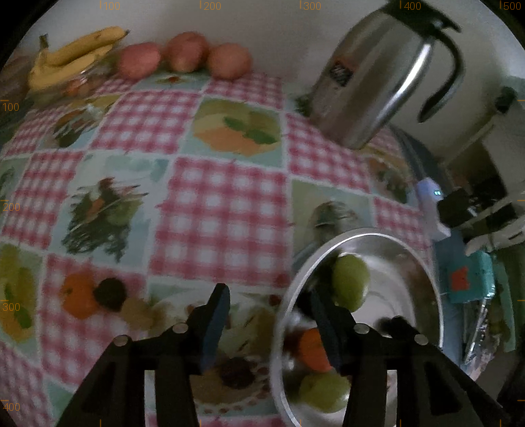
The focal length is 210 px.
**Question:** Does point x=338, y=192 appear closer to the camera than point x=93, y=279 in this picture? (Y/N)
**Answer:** N

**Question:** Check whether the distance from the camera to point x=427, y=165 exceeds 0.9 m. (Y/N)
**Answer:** N

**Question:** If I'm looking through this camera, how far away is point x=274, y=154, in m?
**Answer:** 0.239 m

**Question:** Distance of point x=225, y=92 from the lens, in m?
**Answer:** 0.274 m

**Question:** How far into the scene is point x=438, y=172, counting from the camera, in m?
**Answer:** 0.405 m

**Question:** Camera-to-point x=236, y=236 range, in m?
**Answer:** 0.184 m

